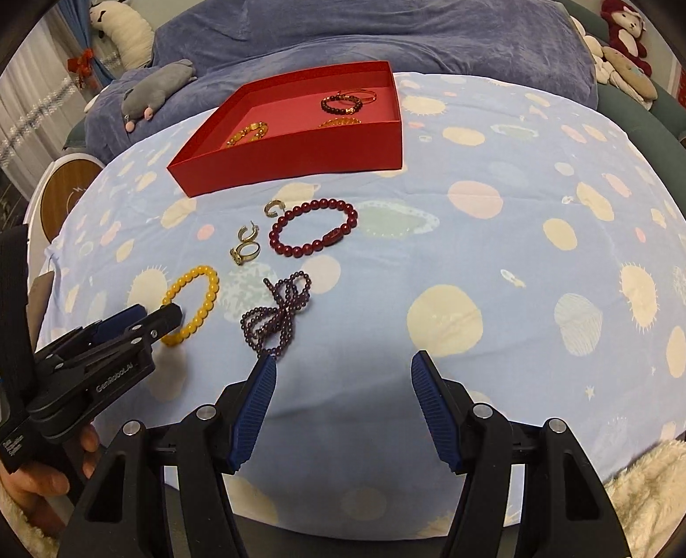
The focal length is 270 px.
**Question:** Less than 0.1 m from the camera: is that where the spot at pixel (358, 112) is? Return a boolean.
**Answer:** False

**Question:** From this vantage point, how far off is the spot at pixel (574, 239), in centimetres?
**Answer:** Around 16.5 cm.

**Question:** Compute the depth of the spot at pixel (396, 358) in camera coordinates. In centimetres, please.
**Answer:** 14.8 cm or so.

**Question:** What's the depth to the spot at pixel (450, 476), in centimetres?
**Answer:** Close to 10.8 cm.

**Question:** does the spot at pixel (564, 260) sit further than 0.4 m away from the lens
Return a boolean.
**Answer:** False

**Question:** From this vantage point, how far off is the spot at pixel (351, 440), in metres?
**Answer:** It's roughly 0.128 m from the lens.

